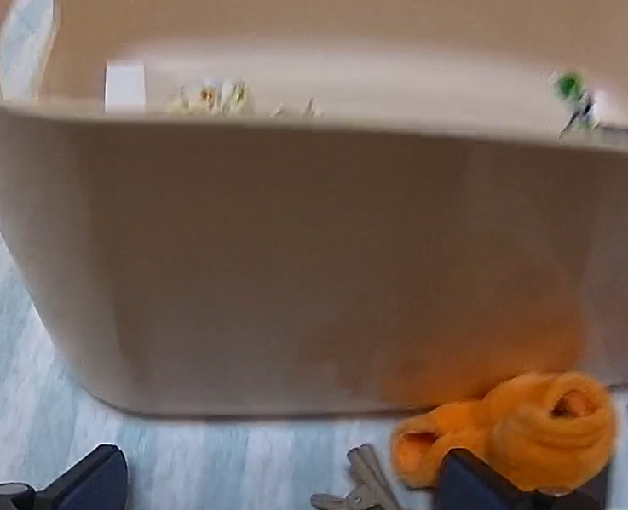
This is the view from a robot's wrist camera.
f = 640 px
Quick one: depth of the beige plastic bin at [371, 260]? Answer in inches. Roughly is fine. Maybe 4 in.
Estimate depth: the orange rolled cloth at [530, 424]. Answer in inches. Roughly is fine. 6 in.
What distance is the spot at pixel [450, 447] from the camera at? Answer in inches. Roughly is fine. Somewhere near 6 in.
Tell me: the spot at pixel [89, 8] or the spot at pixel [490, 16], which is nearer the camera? Looks like the spot at pixel [89, 8].
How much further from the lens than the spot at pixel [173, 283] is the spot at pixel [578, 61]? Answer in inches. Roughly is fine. Just about 8 in.
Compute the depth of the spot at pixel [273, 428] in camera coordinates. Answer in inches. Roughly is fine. Its depth is about 7 in.
